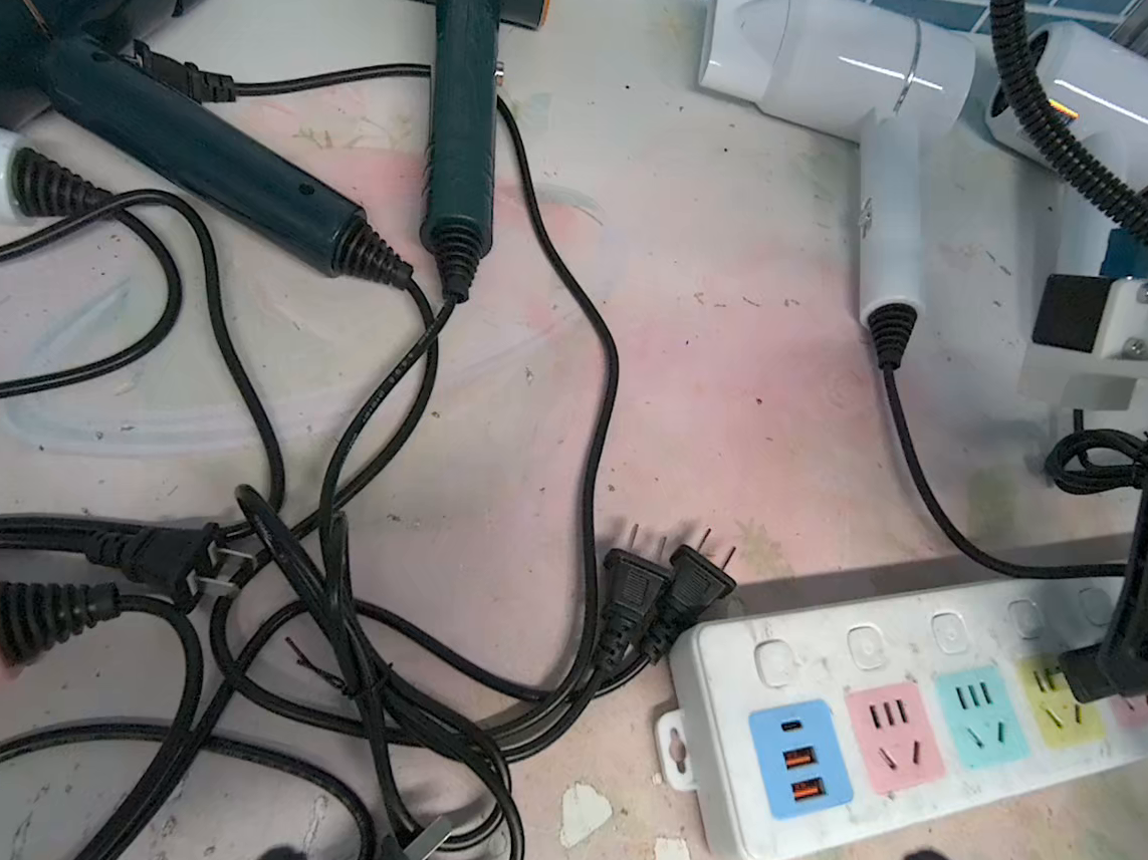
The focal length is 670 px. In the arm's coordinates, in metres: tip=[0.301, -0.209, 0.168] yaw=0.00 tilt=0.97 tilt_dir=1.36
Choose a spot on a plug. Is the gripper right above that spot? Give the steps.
Plug: pixel (169, 559)
Where the gripper would land: (480, 847)
Offset right in the picture ≈ -0.108 m
Offset up in the picture ≈ 0.080 m
Picture right, in the arm's axes = (cos(yaw), sin(yaw)) = (cos(0.00), sin(0.00)) = (1.000, 0.000)
Picture up, in the arm's axes = (-sin(yaw), cos(yaw)) = (0.000, 1.000)
Move = offset right * picture right + offset up * picture up = -0.108 * (1.000, 0.000) + 0.080 * (0.000, 1.000) = (-0.108, 0.080) m
New position = tip + move = (0.301, -0.209) + (-0.108, 0.080) = (0.193, -0.129) m
Distance to move = sqrt((-0.108)^2 + 0.080^2) = 0.134 m
Lined up (within 0.02 m)? 0.134 >= 0.02, so no
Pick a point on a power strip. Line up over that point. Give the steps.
Power strip: pixel (859, 718)
Where the gripper would land: (480, 847)
Offset right in the picture ≈ 0.134 m
Offset up in the picture ≈ 0.038 m
Picture right, in the arm's axes = (cos(yaw), sin(yaw)) = (cos(0.00), sin(0.00)) = (1.000, 0.000)
Picture up, in the arm's axes = (-sin(yaw), cos(yaw)) = (0.000, 1.000)
Move = offset right * picture right + offset up * picture up = 0.134 * (1.000, 0.000) + 0.038 * (0.000, 1.000) = (0.134, 0.038) m
New position = tip + move = (0.301, -0.209) + (0.134, 0.038) = (0.435, -0.171) m
Distance to move = sqrt(0.134^2 + 0.038^2) = 0.139 m
Lined up already (within 0.02 m)? 0.139 >= 0.02, so no
